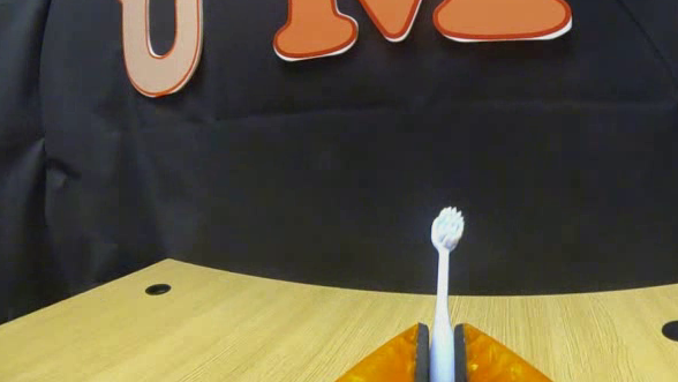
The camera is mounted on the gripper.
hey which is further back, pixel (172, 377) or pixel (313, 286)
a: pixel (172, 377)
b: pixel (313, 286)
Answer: b
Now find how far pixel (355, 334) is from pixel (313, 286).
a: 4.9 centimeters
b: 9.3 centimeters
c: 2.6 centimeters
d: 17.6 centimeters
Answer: d
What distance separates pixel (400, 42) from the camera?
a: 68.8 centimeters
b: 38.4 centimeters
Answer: b
